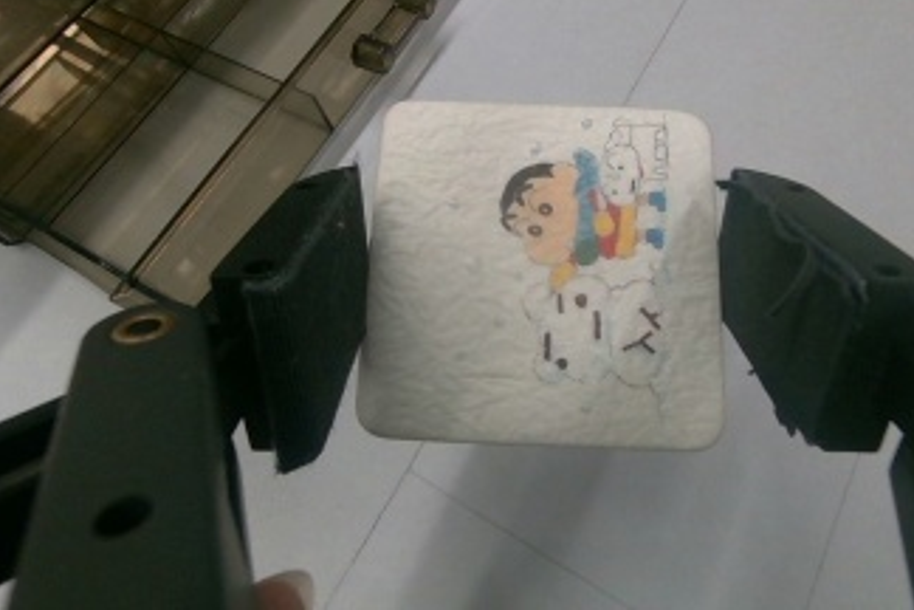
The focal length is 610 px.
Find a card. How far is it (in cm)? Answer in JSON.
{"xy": [545, 334], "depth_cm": 9.4}
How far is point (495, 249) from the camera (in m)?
0.097
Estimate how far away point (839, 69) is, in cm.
18.6
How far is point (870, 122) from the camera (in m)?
0.177
